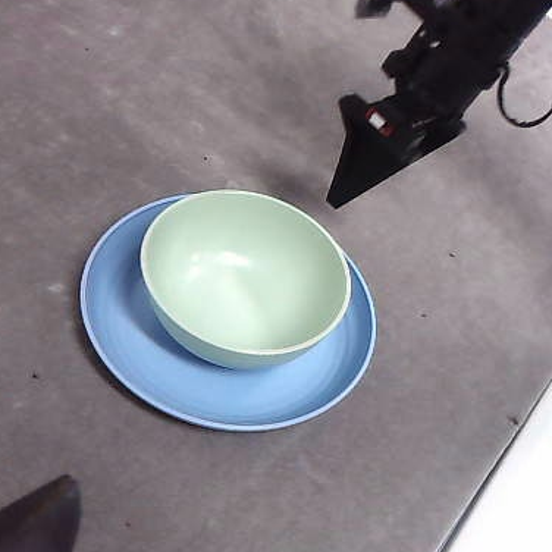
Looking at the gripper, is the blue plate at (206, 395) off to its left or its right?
left
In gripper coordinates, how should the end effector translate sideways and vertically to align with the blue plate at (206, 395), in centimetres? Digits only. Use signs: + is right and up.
-8.0, -11.7
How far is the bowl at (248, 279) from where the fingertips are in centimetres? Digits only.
37.4
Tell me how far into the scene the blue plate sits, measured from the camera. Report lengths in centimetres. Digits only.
42.7
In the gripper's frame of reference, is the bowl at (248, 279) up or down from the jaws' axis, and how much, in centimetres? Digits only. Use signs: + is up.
-6.4
